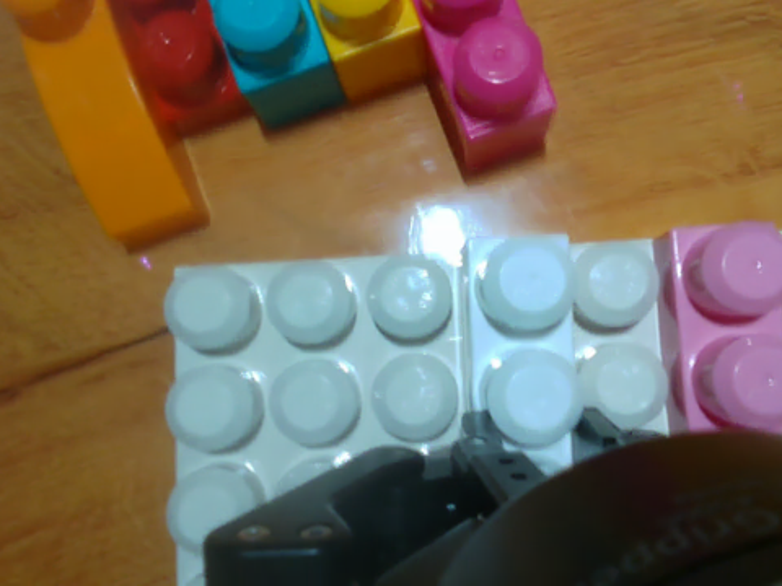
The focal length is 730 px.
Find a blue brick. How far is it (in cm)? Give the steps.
Position in the image: (285, 75)
Opposite edges: (233, 68), (322, 36)
Size in pixels = √((322 - 233)² + (68 - 36)²) = 95 px
Actual size ≈ 3.1 cm
Distance = focal length × actual size / size in pixels = 730 × 3.1 / 95 = 23.8 cm
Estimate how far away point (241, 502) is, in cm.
19.7
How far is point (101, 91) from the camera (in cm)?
24.1
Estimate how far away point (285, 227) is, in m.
0.270
